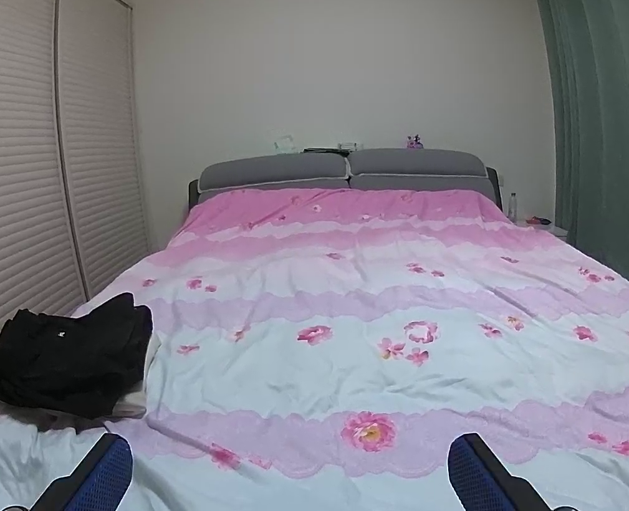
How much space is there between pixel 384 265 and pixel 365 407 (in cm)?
55.0

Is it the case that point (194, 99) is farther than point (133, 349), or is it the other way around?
point (194, 99)

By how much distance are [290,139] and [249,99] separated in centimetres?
40.6

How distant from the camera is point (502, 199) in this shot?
2.493 meters

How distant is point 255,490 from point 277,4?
9.194ft

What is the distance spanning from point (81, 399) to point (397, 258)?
86.6cm

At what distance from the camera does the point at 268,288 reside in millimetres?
928

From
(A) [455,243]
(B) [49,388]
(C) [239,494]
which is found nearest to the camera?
(C) [239,494]

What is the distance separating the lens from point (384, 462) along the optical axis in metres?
0.422

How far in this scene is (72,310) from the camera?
1578mm

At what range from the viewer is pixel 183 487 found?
0.353 meters

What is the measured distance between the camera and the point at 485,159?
8.011 feet

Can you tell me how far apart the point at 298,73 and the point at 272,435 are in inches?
95.07

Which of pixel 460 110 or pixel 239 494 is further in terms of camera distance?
pixel 460 110

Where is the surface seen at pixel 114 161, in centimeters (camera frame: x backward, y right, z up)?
(-209.4, -120.7, 62.9)

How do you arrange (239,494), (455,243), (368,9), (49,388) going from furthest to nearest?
(368,9) > (455,243) > (49,388) > (239,494)

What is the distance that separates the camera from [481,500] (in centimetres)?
7.9

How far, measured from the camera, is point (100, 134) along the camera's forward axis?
1.907 m

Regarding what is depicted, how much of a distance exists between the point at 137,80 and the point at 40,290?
1.719 metres

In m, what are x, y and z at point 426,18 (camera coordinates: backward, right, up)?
(-2.248, 0.791, 1.707)

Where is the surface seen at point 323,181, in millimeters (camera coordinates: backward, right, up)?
(-2217, 53, 438)

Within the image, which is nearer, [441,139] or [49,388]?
[49,388]

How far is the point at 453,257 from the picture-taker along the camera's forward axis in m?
1.078
